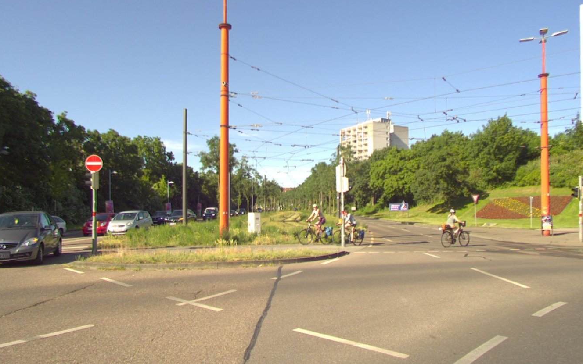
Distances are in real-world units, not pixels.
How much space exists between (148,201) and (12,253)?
209 ft

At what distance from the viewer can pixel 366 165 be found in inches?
1679

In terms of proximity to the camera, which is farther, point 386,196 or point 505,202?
point 386,196

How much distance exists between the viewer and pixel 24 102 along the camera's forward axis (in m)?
34.1

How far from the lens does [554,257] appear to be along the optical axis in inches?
622

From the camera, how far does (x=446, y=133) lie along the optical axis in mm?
80369

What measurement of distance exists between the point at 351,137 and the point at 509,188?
4533 cm

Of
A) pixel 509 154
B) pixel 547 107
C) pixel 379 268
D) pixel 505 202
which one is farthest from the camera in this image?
pixel 509 154

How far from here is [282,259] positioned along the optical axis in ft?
40.3

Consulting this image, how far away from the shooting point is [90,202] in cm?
5303

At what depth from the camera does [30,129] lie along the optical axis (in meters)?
33.1

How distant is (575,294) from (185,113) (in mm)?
27049

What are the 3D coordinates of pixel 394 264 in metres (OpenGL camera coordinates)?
(2.92, -2.28, -12.53)

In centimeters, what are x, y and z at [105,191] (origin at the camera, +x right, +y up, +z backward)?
(-2371, -116, -5483)

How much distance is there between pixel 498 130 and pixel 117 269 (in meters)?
58.3

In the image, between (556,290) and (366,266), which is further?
(366,266)

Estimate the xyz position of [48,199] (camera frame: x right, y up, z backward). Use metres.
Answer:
(-25.49, -1.79, -44.78)

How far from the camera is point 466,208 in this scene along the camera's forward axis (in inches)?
2301

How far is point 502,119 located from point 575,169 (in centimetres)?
1061

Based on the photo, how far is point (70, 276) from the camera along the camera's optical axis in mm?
10010

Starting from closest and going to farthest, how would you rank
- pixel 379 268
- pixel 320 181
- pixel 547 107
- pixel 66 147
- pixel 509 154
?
1. pixel 379 268
2. pixel 547 107
3. pixel 66 147
4. pixel 509 154
5. pixel 320 181

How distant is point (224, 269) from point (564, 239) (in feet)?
75.2

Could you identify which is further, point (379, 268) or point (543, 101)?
point (543, 101)
